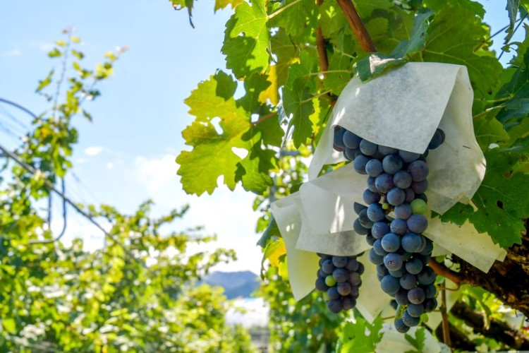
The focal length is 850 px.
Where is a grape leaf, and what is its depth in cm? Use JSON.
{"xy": [217, 143], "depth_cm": 94.9}
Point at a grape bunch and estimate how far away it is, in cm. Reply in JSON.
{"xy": [398, 231], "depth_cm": 68.1}
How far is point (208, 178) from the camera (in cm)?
93.6
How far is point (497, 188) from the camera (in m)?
0.710
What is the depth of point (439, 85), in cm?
68.4
